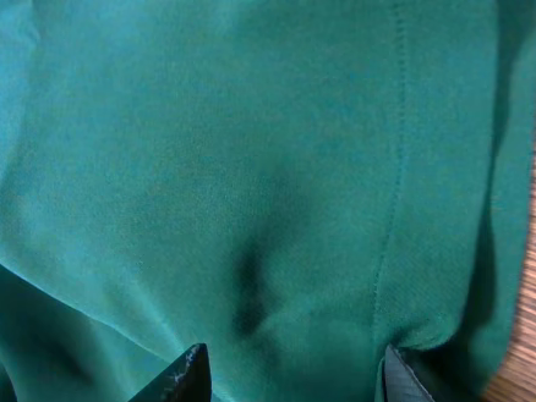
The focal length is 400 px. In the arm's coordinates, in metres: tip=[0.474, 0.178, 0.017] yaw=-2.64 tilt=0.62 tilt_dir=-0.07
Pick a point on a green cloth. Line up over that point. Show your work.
Green cloth: pixel (225, 172)
Spot straight below the gripper: (334, 343)
Error right in the image ~ -0.033 m
Error up in the image ~ 0.046 m
Image right, in the arm's axes = (cos(yaw), sin(yaw)) = (cos(-2.64), sin(-2.64)) = (-0.877, -0.481)
Image up, in the arm's axes = (-sin(yaw), cos(yaw)) = (0.481, -0.877)
Move = error right * image right + error up * image up = -0.033 * (-0.877, -0.481) + 0.046 * (0.481, -0.877) = (0.051, -0.024) m
Target = tip + move = (0.474, 0.178) + (0.051, -0.024) = (0.525, 0.154) m
Length of the move = sqrt(0.051**2 + (-0.024)**2) = 0.056 m
Lined up already (within 0.02 m)? 0.056 >= 0.02, so no
